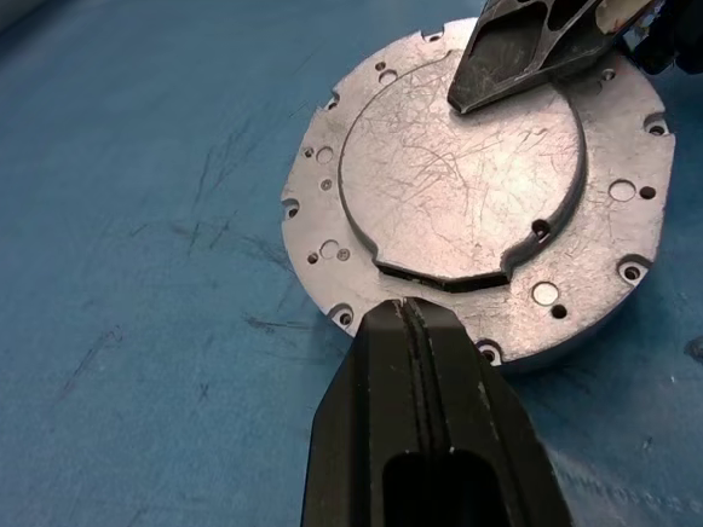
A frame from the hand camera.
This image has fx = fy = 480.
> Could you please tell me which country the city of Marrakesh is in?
Marrakesh is in Morocco.
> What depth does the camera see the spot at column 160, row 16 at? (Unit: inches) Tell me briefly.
Roughly 15.0 in.
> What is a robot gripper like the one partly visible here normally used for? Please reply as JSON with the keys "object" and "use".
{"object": "robot gripper", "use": "grasping and holding objects"}
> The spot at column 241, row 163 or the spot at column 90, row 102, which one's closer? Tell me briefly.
the spot at column 241, row 163
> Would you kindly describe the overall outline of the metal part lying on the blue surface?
The metal part has a roughly circular outline with small notches around its rim.
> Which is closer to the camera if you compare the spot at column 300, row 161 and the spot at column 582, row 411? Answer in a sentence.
The closer one is the spot at column 582, row 411.
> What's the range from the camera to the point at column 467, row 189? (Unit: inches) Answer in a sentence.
It's roughly 4.4 in from the lens.
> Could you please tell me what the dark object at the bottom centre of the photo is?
It is a black gripper finger, most likely belonging to the gripper that carries the camera.
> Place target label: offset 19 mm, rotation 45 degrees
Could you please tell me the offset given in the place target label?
The offset given in the label is 19 mm.
